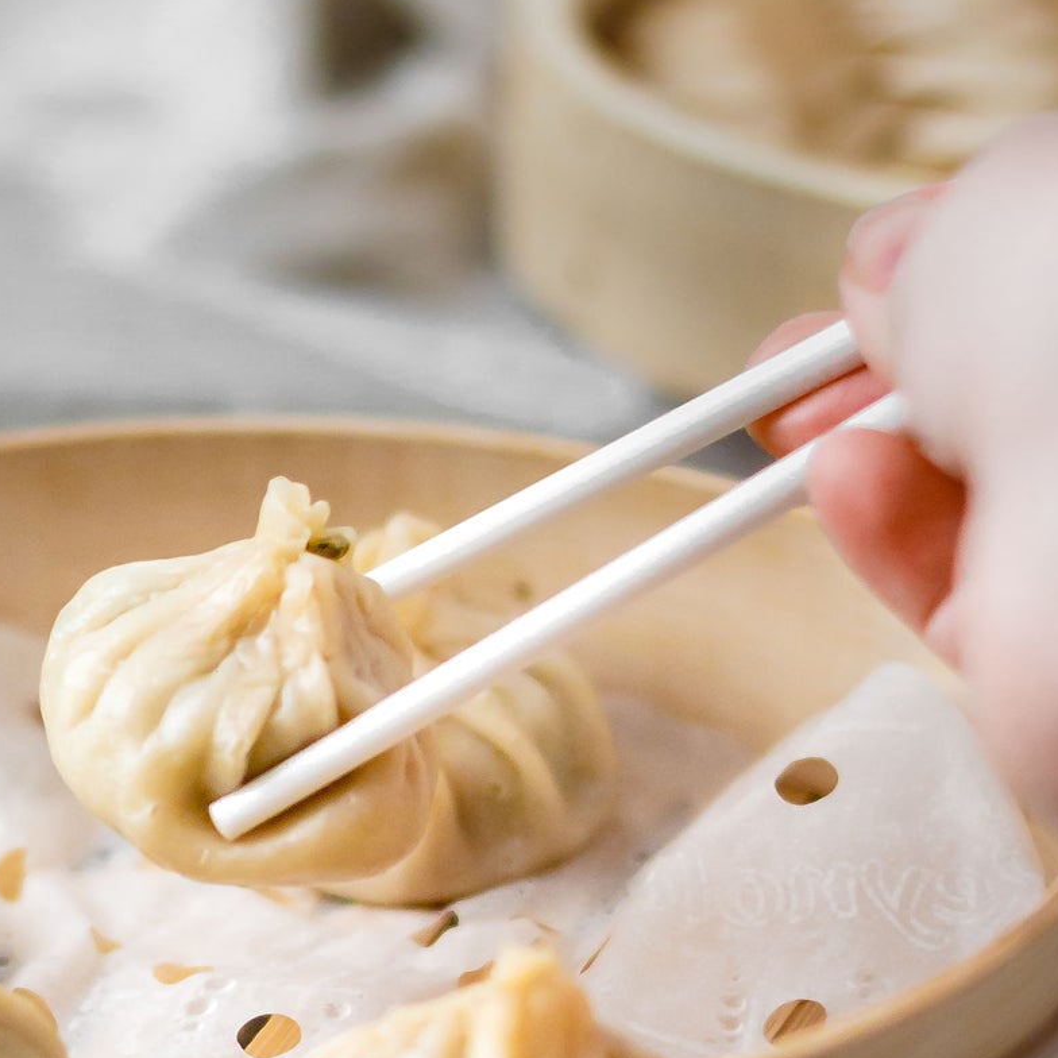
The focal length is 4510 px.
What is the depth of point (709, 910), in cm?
51.8
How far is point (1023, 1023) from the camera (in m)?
0.461
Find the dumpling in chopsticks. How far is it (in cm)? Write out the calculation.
Pixel: (238, 702)
Edge pixels: (80, 591), (423, 831)
Apparent size = √((423 - 80)² + (831 - 591)²) = 419 px
Actual size ≈ 4.8 cm
Distance from the camera = focal length × actual size / apparent size = 4510 × 4.8 / 419 = 51.7 cm
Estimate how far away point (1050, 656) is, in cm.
41.8
